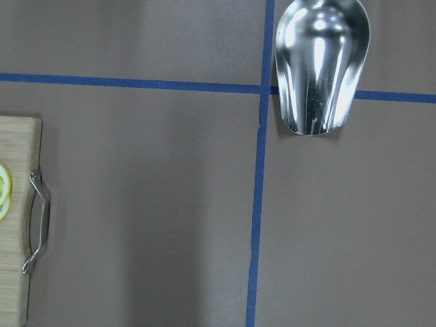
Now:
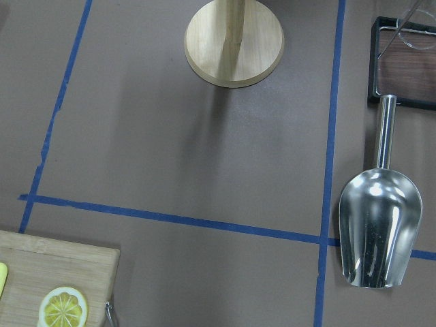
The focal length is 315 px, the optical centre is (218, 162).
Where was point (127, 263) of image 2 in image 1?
[51, 133]
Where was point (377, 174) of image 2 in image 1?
[320, 1]
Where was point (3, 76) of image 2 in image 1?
out of view
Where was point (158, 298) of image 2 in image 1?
[88, 166]
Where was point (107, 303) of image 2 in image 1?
[31, 173]
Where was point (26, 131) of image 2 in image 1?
out of view
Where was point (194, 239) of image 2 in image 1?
[121, 101]
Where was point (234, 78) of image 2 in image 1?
out of view
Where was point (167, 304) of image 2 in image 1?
[98, 171]
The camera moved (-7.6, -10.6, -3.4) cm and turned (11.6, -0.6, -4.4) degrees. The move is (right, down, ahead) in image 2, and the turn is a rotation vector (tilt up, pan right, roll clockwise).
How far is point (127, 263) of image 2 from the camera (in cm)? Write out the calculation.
In image 1: (51, 133)
Lens distortion: small
Without the rotation = (51, 133) rotated by (-11.6, 0.6, 4.4) degrees = (56, 184)
Shift in y = 184 - 263 = -79 px
Pixels from centre = 184 - 162 = 22 px
Depth = (focal length × move down - pixels from centre × move ahead) / shift = (315 × (-10.6) - 22 × (-3.4)) / (-79) = (-3339 - (-74.8)) / (-79) = -3264.2 / (-79) = 41.3 cm
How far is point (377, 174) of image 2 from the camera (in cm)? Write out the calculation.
In image 1: (320, 1)
Lens distortion: small
Without the rotation = (320, 1) rotated by (-11.6, 0.6, 4.4) degrees = (325, 82)
Shift in y = 82 - 174 = -92 px
Pixels from centre = 82 - 162 = -80 px
Depth = (focal length × move down - pixels from centre × move ahead) / shift = (315 × (-10.6) - (-80) × (-3.4)) / (-92) = (-3339 - 272) / (-92) = -3611 / (-92) = 39.2 cm
